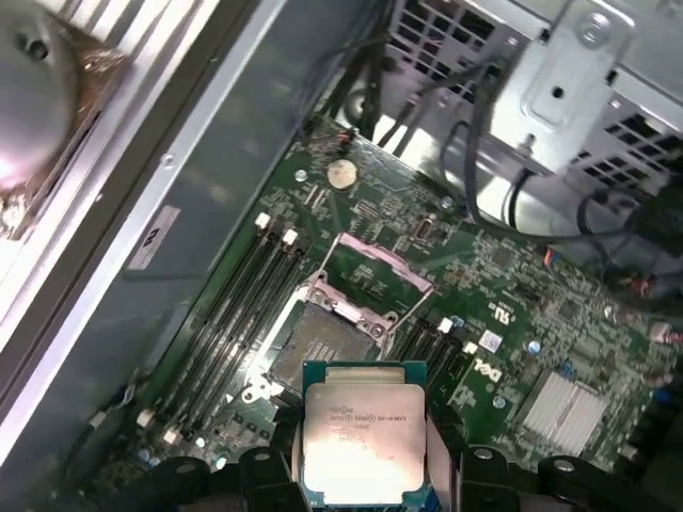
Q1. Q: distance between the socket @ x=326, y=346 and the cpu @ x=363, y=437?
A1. ~14.0cm

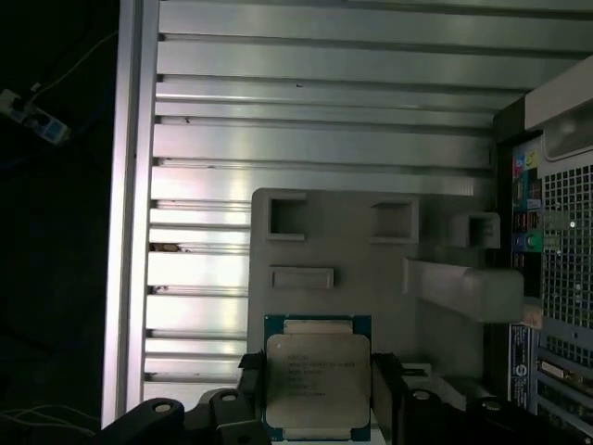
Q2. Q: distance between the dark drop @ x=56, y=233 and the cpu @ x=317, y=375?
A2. ~123.3cm

